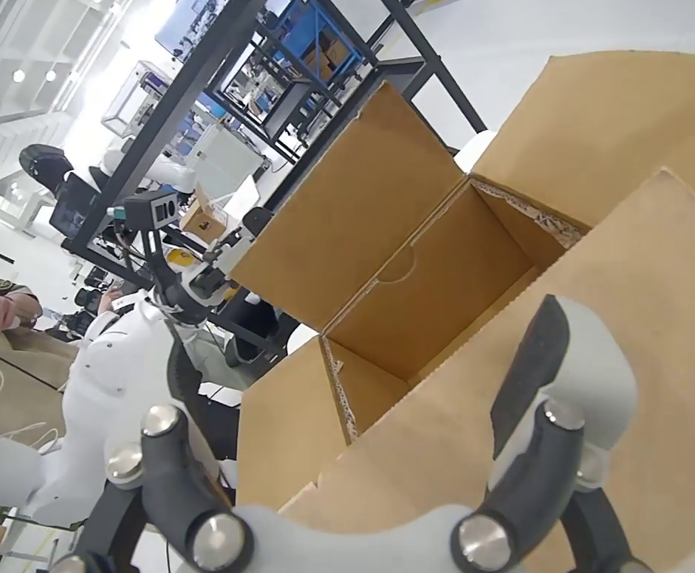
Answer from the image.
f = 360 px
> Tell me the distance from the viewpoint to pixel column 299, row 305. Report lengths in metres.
0.388
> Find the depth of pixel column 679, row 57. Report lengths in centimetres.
20.0
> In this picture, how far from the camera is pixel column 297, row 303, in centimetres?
38.6
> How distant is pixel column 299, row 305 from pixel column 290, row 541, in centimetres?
33.1
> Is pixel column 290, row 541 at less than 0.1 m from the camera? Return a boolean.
true
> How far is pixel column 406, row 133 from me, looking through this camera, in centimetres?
31.4
